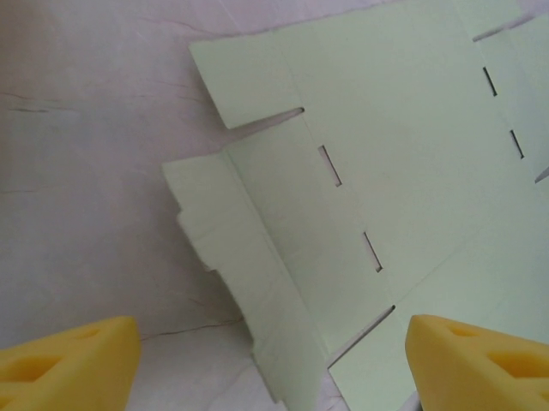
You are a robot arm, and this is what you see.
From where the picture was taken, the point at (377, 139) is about 171 millimeters away.
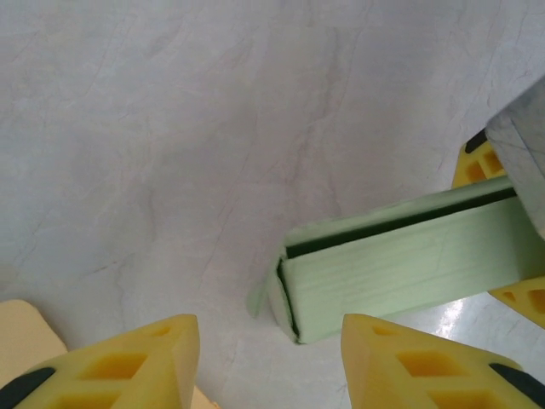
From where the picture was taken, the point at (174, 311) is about 238 millimeters away.
